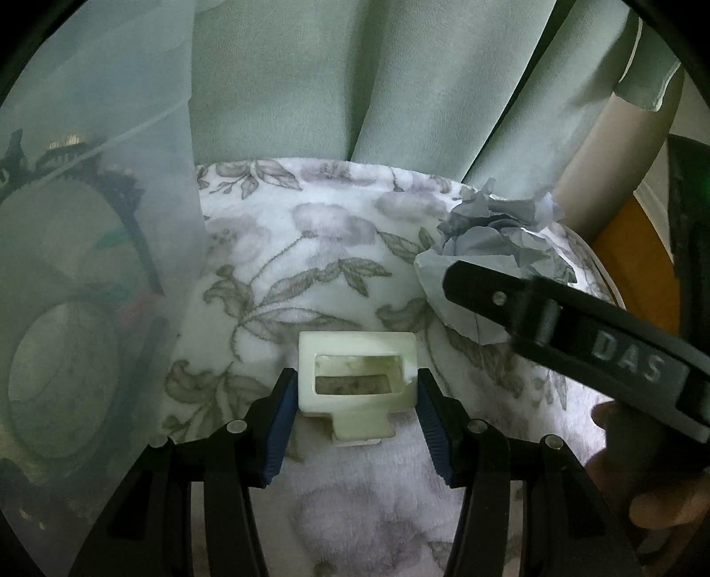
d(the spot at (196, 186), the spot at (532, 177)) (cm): 29.9
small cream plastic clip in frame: Y
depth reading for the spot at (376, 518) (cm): 9.2
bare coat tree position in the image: no bare coat tree visible
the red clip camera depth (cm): no red clip visible
